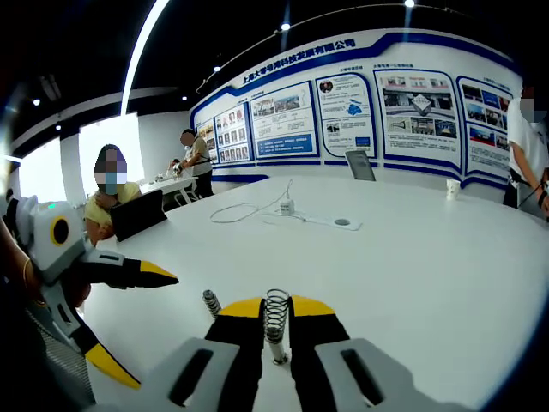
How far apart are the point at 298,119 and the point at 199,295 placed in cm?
246.3

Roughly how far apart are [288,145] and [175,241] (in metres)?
2.37

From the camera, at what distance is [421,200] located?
531 mm

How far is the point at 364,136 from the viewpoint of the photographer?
1.77 metres

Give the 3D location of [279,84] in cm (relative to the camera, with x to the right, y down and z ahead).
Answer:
(2.1, -186.9, 217.1)

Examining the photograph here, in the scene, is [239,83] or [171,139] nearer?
[239,83]

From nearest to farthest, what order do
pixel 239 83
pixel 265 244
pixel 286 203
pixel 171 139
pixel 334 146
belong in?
pixel 265 244, pixel 286 203, pixel 334 146, pixel 239 83, pixel 171 139

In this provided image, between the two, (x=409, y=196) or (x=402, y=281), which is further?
(x=409, y=196)

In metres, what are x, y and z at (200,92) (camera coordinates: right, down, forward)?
(-1.887, -2.917, 3.392)

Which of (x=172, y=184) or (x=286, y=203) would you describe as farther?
(x=172, y=184)

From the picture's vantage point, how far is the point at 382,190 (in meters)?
0.71

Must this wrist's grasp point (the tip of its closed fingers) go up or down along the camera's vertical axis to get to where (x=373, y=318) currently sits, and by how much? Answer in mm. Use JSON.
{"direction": "down", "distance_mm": 67}

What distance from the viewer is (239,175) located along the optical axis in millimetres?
3457

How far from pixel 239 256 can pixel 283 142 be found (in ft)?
8.08

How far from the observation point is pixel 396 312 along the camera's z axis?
0.16 m

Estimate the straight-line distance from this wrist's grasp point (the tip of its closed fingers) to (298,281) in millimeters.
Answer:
142

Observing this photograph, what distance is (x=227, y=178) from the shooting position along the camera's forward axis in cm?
376.2

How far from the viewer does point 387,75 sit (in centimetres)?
126.6

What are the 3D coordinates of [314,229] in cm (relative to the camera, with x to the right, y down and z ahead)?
(8.7, 4.2, 42.2)

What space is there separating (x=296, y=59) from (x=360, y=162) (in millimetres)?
1869

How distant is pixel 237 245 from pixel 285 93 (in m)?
2.53

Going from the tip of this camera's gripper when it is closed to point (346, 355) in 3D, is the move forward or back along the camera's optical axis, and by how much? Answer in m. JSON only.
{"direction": "back", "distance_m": 0.079}

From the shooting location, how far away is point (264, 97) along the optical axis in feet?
7.95

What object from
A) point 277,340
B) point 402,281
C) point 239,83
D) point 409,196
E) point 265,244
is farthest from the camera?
point 239,83

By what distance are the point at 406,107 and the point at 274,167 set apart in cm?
210.0

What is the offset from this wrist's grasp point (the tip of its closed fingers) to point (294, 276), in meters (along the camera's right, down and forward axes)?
(0.023, 0.040, 0.145)

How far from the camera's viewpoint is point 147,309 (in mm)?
195
